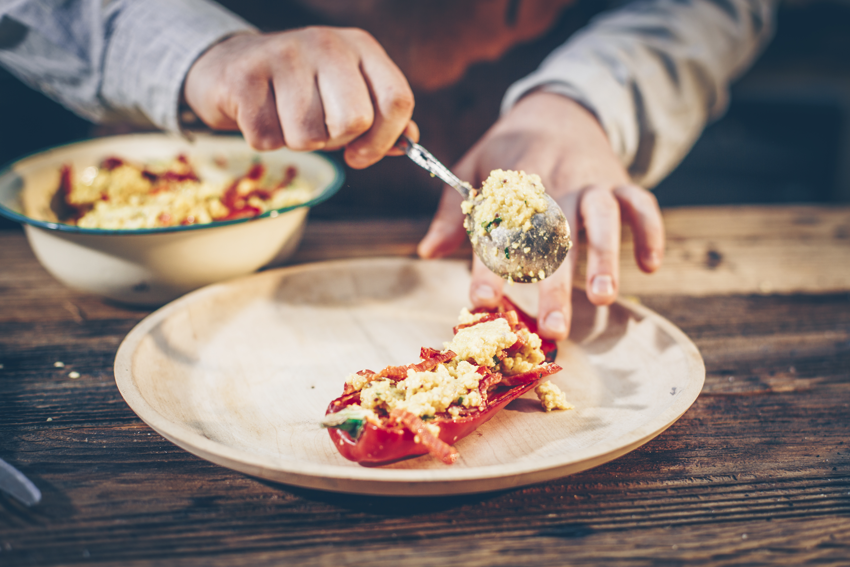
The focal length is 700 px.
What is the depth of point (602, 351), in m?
0.39
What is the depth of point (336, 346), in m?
0.39
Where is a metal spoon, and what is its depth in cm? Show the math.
Position in the image: (504, 239)
Opposite edges: (395, 144), (557, 268)
Span in pixels = sqrt((557 - 395)^2 + (268 - 144)^2) = 204 px
Actual span ≈ 10.3 cm
Distance = focal length * actual span / span in pixels = 700 * 10.3 / 204 = 35.3 cm
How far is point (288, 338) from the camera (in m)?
0.40
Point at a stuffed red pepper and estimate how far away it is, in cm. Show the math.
Position in the image: (445, 390)
Opposite edges: (334, 443), (550, 341)
Span in pixels = sqrt((550 - 334)^2 + (443 - 341)^2) = 239 px
Actual span ≈ 10.6 cm
Distance = focal length * actual span / span in pixels = 700 * 10.6 / 239 = 31.0 cm
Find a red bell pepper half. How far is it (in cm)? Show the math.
Position in the image: (451, 428)
Opposite edges: (341, 452), (553, 343)
Span in pixels = sqrt((553 - 341)^2 + (452 - 343)^2) = 238 px
Actual span ≈ 10.0 cm
Distance = focal length * actual span / span in pixels = 700 * 10.0 / 238 = 29.4 cm
